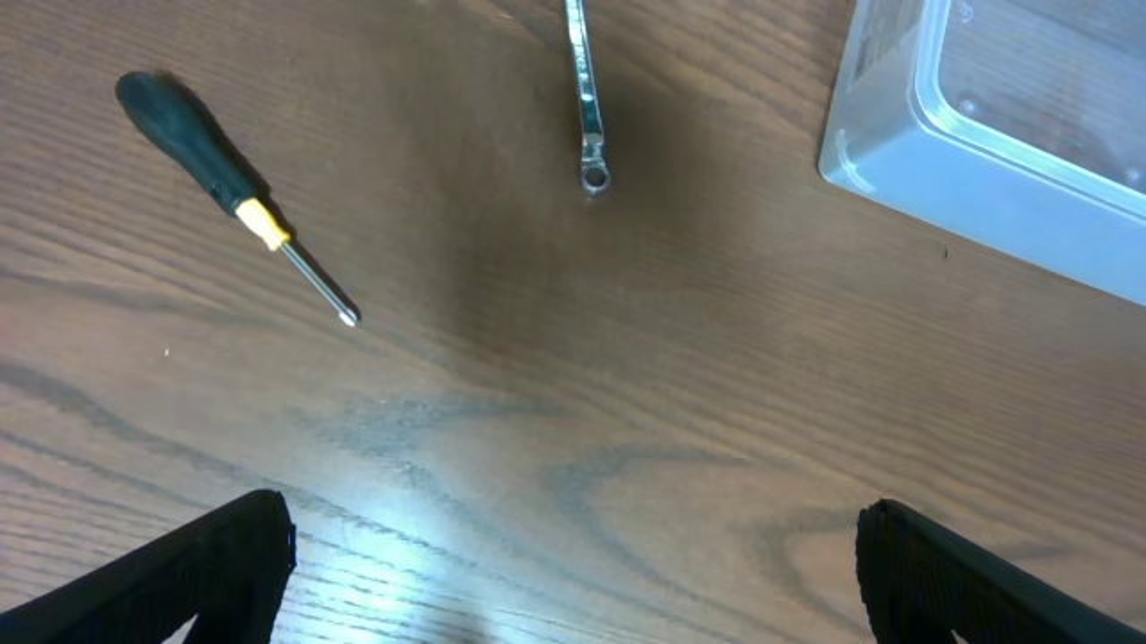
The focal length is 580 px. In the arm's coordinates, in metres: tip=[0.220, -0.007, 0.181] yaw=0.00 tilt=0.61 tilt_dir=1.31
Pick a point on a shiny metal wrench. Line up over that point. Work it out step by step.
Shiny metal wrench: pixel (595, 170)
Where the gripper would land: (504, 442)
Offset right in the image: about 0.043 m
Offset up in the image: about 0.139 m
Image right, in the arm's axes = (cos(yaw), sin(yaw)) = (cos(0.00), sin(0.00)) = (1.000, 0.000)
Image up, in the arm's axes = (-sin(yaw), cos(yaw)) = (0.000, 1.000)
Move = offset right * image right + offset up * image up = 0.043 * (1.000, 0.000) + 0.139 * (0.000, 1.000) = (0.043, 0.139) m
Goal = tip + move = (0.220, -0.007) + (0.043, 0.139) = (0.263, 0.132) m
Length of the move = sqrt(0.043^2 + 0.139^2) = 0.145 m
Lined up already (within 0.02 m)? 0.145 >= 0.02, so no
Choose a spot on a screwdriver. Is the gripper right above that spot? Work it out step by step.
Screwdriver: pixel (165, 115)
Where the gripper would land: (504, 442)
Offset right in the image: about -0.156 m
Offset up in the image: about 0.146 m
Image right, in the arm's axes = (cos(yaw), sin(yaw)) = (cos(0.00), sin(0.00)) = (1.000, 0.000)
Image up, in the arm's axes = (-sin(yaw), cos(yaw)) = (0.000, 1.000)
Move = offset right * image right + offset up * image up = -0.156 * (1.000, 0.000) + 0.146 * (0.000, 1.000) = (-0.156, 0.146) m
Goal = tip + move = (0.220, -0.007) + (-0.156, 0.146) = (0.064, 0.139) m
Length of the move = sqrt((-0.156)^2 + 0.146^2) = 0.214 m
Lined up (within 0.02 m)? 0.214 >= 0.02, so no
